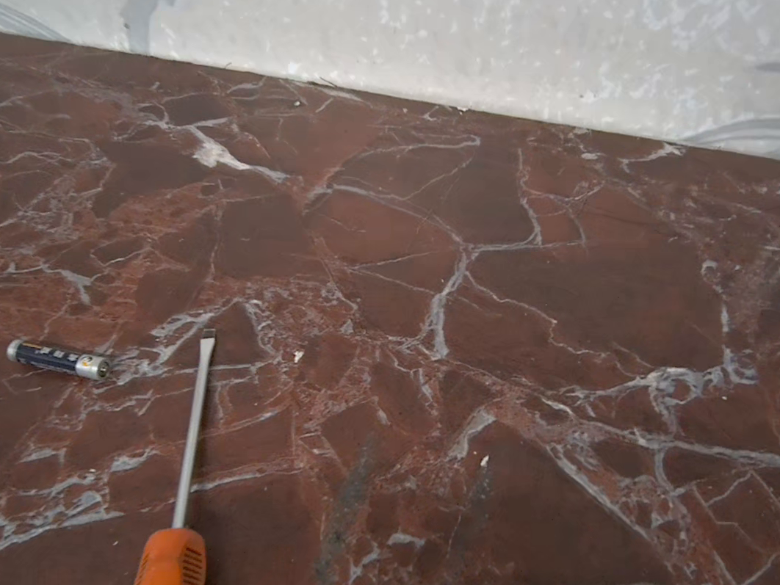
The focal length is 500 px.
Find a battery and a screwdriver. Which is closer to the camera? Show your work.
Battery: pixel (42, 356), depth ≈ 22.3 cm
Screwdriver: pixel (170, 579), depth ≈ 16.8 cm
Depths: 16.8 < 22.3
Closer to the camera: screwdriver
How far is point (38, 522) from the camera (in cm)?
19.3
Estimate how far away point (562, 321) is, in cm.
27.5
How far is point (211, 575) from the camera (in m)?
0.188
